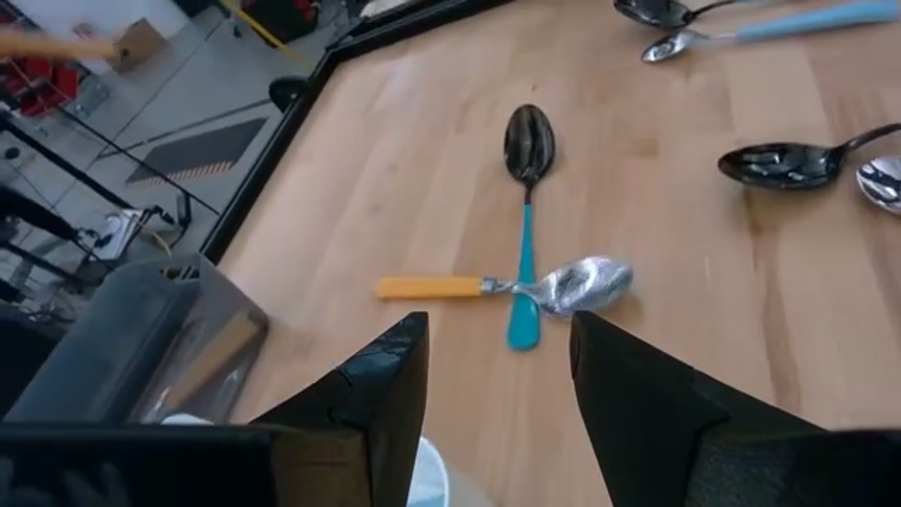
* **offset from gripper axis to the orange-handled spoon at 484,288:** right: 0.009 meters / down: 0.066 meters
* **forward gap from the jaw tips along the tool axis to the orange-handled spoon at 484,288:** 0.179 meters
